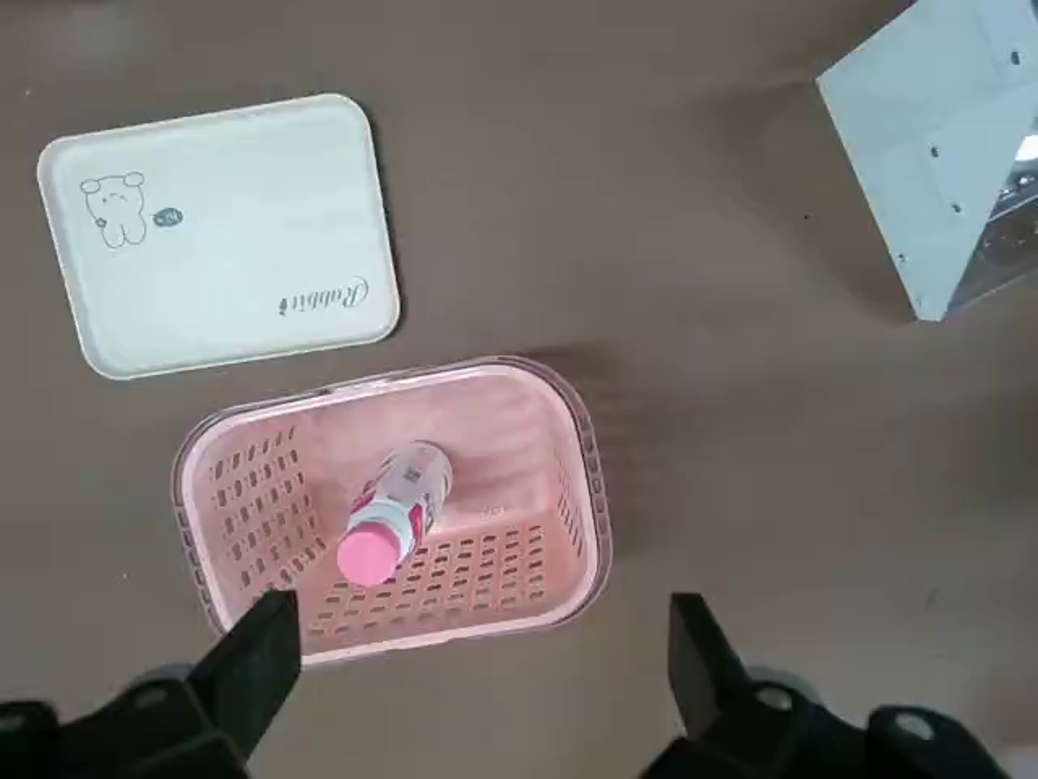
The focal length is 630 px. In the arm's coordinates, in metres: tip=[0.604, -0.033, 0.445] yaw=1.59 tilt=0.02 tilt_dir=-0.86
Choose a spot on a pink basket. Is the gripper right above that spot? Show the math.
Pink basket: at (516, 552)
Spot straight below the gripper: (527, 387)
Error right in the picture ≈ -0.009 m
Error up in the picture ≈ -0.138 m
Picture right, in the arm's axes = (cos(yaw), sin(yaw)) = (cos(1.59), sin(1.59)) = (-0.019, 1.000)
Picture up, in the arm's axes = (-sin(yaw), cos(yaw)) = (-1.000, -0.019)
Move = error right * picture right + error up * picture up = -0.009 * (-0.019, 1.000) + (-0.138) * (-1.000, -0.019) = (0.138, -0.006) m
Goal = tip + move = (0.604, -0.033) + (0.138, -0.006) = (0.742, -0.039) m
Length of the move = sqrt(0.138^2 + (-0.006)^2) = 0.138 m
Lined up (within 0.02 m)? 0.138 >= 0.02, so no
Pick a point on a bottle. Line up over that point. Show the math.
Bottle: at (398, 503)
Spot straight below the gripper: (527, 387)
Error right in the picture ≈ -0.088 m
Error up in the picture ≈ -0.063 m
Picture right, in the arm's axes = (cos(yaw), sin(yaw)) = (cos(1.59), sin(1.59)) = (-0.019, 1.000)
Picture up, in the arm's axes = (-sin(yaw), cos(yaw)) = (-1.000, -0.019)
Move = error right * picture right + error up * picture up = -0.088 * (-0.019, 1.000) + (-0.063) * (-1.000, -0.019) = (0.065, -0.087) m
Goal = tip + move = (0.604, -0.033) + (0.065, -0.087) = (0.669, -0.120) m
Length of the move = sqrt(0.065^2 + (-0.087)^2) = 0.109 m
Lined up already (within 0.02 m)? 0.109 >= 0.02, so no
